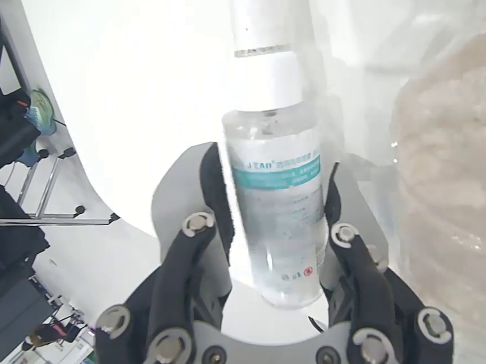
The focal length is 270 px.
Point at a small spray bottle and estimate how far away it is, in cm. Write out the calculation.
Location: (272, 130)
Opposite edges: (227, 143), (317, 128)
Span in pixels = sqrt((317 - 227)^2 + (143 - 128)^2) = 91 px
Physical span ≈ 3.5 cm
Distance = focal length * physical span / span in pixels = 270 * 3.5 / 91 = 10.4 cm
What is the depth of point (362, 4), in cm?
9.3
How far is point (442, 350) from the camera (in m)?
0.064
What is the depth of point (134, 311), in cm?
7.0
